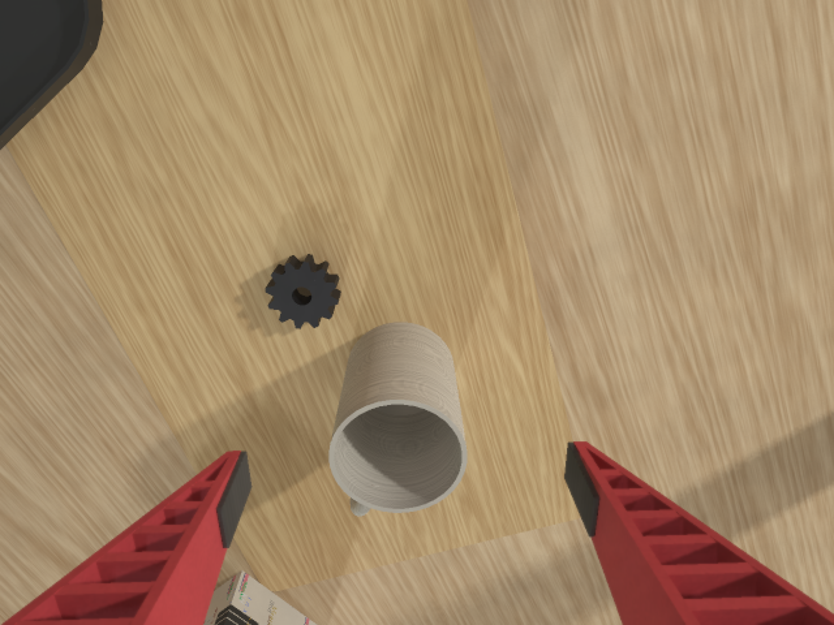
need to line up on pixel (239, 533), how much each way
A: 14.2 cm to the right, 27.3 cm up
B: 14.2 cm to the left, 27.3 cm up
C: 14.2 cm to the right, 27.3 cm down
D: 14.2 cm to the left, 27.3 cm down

D

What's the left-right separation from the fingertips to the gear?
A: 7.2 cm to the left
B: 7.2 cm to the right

A

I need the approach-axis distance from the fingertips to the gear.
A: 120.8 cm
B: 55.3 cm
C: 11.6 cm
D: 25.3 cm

D

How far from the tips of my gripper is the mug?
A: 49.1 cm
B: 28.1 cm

B

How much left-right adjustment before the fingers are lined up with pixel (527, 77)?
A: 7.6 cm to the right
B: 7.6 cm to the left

A

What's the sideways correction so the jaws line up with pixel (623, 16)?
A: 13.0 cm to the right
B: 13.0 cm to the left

A

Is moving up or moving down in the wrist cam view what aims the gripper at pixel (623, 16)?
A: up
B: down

A

